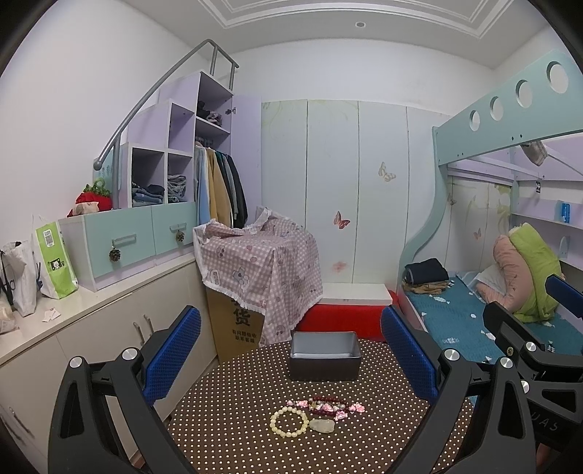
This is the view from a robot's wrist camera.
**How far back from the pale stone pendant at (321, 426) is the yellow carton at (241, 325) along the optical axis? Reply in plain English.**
Close to 90.7 cm.

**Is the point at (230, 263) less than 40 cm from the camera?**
No

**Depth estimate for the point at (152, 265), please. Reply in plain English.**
That's 93.7 cm.

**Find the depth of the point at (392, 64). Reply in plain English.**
I'd say 133.7 cm.

